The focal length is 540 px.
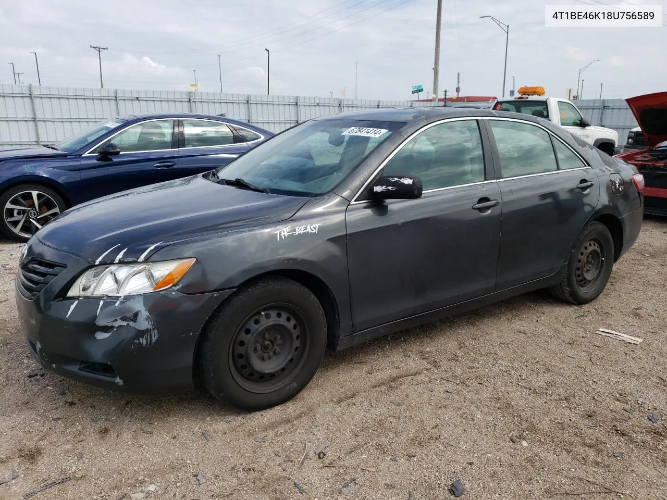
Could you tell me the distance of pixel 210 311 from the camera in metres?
2.65

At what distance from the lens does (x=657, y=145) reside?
841 centimetres

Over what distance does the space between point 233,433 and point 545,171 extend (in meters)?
2.98

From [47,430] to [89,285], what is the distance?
842 mm

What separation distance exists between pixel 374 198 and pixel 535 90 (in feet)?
38.5

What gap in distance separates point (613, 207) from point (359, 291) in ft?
8.76

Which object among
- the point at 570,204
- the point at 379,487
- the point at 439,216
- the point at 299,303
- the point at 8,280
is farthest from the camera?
the point at 8,280

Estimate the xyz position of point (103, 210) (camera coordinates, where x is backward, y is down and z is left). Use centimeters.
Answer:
(-320, -23, 135)

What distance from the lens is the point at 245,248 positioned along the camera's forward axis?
2738 mm

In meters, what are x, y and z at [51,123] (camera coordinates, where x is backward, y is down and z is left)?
(-18.94, -4.40, 9.82)

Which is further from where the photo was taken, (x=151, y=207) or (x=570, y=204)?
(x=570, y=204)

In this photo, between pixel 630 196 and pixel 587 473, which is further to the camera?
pixel 630 196

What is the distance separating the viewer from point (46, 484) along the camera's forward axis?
7.88 ft

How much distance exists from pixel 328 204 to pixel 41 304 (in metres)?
1.55

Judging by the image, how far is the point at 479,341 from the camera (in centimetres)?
395

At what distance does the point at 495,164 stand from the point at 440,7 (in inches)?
1003

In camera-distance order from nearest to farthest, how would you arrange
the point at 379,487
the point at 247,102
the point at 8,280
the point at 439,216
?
the point at 379,487 < the point at 439,216 < the point at 8,280 < the point at 247,102

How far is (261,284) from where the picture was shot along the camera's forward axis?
110 inches

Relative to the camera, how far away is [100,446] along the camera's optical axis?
105 inches

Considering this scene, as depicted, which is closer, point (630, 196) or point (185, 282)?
point (185, 282)

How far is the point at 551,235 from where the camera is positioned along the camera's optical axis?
4.12 meters

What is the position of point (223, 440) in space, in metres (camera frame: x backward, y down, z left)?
(-2.73, 0.96, 0.55)

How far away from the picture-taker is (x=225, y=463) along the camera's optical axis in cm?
255
